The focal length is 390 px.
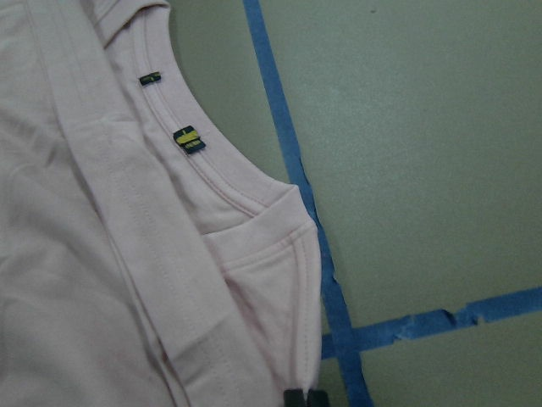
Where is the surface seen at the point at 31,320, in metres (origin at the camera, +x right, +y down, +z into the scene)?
(-0.110, 0.054, 0.178)

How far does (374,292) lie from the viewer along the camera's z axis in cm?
18.0

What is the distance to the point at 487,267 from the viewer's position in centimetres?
18.3

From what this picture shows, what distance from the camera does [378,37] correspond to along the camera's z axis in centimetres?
24.0

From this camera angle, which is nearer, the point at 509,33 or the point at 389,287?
the point at 389,287

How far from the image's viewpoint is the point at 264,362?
166 mm

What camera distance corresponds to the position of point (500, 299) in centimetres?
17.7

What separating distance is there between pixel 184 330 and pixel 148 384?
2.7 cm

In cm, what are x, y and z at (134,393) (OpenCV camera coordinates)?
(-5.9, 8.2, 16.7)

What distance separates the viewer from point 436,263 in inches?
7.26

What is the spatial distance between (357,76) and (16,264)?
20.6 centimetres

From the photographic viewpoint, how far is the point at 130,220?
7.57 inches

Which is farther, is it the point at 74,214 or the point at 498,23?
the point at 498,23

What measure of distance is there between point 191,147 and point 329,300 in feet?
0.349

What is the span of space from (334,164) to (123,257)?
0.379 ft

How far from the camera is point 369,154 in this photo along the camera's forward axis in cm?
20.8

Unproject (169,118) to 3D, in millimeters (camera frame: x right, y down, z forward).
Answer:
(-57, -47, 219)

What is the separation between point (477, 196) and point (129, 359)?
0.601 ft

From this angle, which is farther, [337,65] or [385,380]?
[337,65]

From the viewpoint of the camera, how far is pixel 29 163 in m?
0.211

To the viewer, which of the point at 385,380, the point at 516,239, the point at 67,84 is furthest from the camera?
the point at 67,84

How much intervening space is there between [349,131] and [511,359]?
0.131 m

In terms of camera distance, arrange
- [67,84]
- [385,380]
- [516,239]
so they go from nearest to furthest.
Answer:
[385,380] < [516,239] < [67,84]
